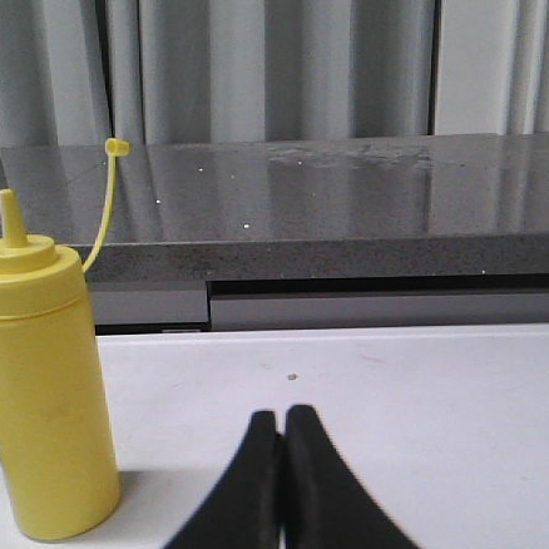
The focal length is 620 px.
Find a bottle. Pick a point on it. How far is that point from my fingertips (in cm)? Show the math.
Where the fingertips would meet: at (297, 455), depth ≈ 11.7 cm
Bottle: at (23, 287), depth ≈ 31.4 cm
Ahead = object depth - fingertip depth = 31.4 - 11.7 = 19.7 cm
Right of the fingertips ≈ -13.4 cm
Down from the fingertips ≈ -3.1 cm
Straight-line distance = √(ahead² + right² + down²) = √(19.7² + (-13.4)² + (-3.1)²) = 24.0 cm
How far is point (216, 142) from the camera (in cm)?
123.2
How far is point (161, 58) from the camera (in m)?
1.12
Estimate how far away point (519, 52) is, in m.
1.09
